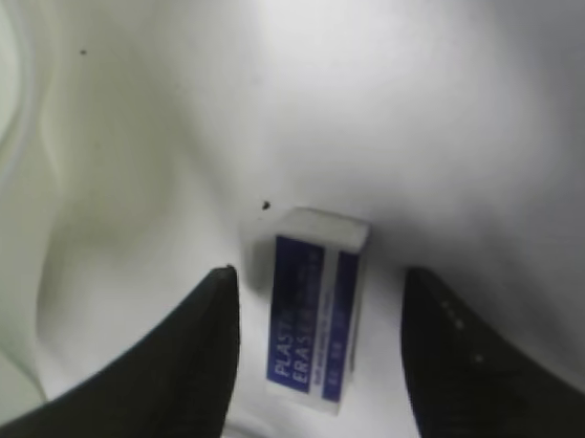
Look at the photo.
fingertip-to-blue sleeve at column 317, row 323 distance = 0.3 inches.
